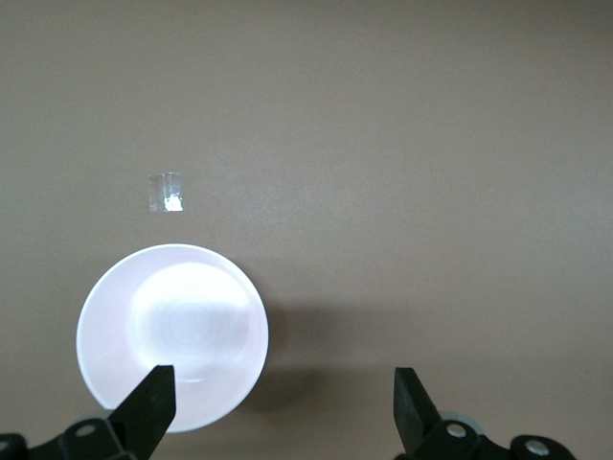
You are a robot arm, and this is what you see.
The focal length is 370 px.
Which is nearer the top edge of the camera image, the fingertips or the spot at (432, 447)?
the fingertips
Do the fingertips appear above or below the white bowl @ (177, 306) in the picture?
below
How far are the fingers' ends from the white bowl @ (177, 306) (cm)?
14.6 cm
